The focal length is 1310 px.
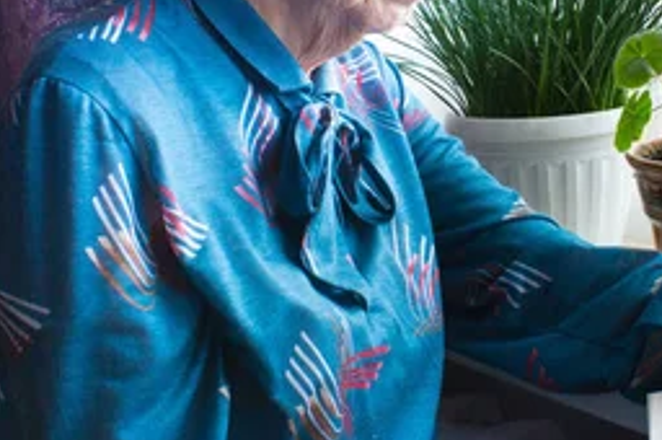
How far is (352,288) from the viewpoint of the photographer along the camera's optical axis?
3.76 ft

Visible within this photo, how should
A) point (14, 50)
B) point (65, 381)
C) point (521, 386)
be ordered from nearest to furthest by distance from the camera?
point (65, 381) → point (521, 386) → point (14, 50)

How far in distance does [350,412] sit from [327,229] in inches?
6.3

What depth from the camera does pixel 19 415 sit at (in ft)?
3.43

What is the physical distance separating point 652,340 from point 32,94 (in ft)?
1.90

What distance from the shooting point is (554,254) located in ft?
4.24

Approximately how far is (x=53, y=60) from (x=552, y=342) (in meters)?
0.55

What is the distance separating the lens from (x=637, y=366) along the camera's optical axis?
119 cm

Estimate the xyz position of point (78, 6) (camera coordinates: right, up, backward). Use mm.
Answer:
(-354, 301, -1859)

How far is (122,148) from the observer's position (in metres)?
1.02

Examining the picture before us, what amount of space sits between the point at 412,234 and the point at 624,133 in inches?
11.3

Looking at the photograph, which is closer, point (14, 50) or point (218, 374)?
point (218, 374)

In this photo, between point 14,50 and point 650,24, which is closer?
point 650,24

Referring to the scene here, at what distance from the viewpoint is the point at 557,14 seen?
153 cm

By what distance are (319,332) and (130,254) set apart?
0.61ft

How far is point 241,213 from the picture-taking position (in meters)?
1.08

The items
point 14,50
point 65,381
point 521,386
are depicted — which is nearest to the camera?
point 65,381

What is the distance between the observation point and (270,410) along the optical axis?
3.63ft

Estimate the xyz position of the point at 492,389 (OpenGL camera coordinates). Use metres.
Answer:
(0.19, -0.20, -1.52)

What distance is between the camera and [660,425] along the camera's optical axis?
3.30ft

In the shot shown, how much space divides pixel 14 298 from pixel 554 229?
0.56 meters

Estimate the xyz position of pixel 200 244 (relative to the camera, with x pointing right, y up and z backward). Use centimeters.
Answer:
(-10, -2, -103)
